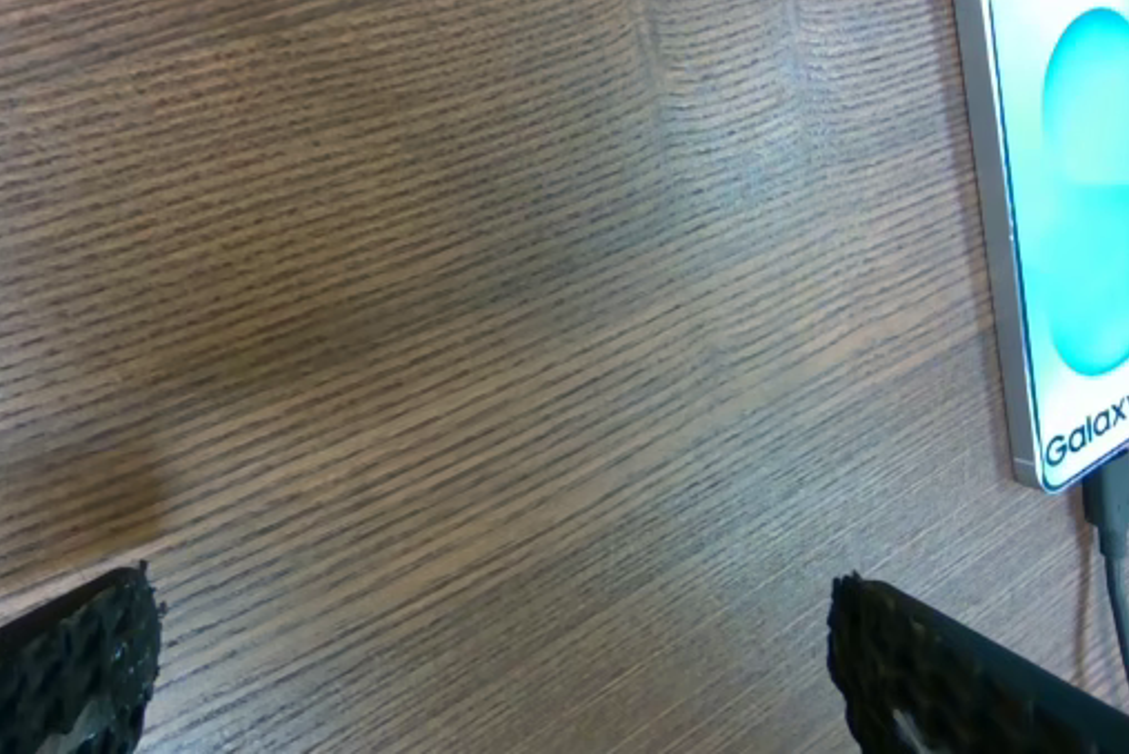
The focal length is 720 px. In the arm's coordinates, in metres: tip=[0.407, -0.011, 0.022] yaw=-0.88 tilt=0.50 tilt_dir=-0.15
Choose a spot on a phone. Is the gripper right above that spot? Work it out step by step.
Phone: at (1067, 16)
Where the gripper would land: (425, 520)
Offset right in the picture: about 0.156 m
Offset up in the picture: about 0.104 m
Picture right, in the arm's axes = (cos(yaw), sin(yaw)) = (cos(-0.88), sin(-0.88)) = (0.637, -0.771)
Picture up, in the arm's axes = (-sin(yaw), cos(yaw)) = (0.771, 0.637)
Move = offset right * picture right + offset up * picture up = 0.156 * (0.637, -0.771) + 0.104 * (0.771, 0.637) = (0.180, -0.054) m
New position = tip + move = (0.407, -0.011) + (0.180, -0.054) = (0.587, -0.065) m
Length of the move = sqrt(0.180^2 + (-0.054)^2) = 0.188 m
Lined up (within 0.02 m)? 0.188 >= 0.02, so no
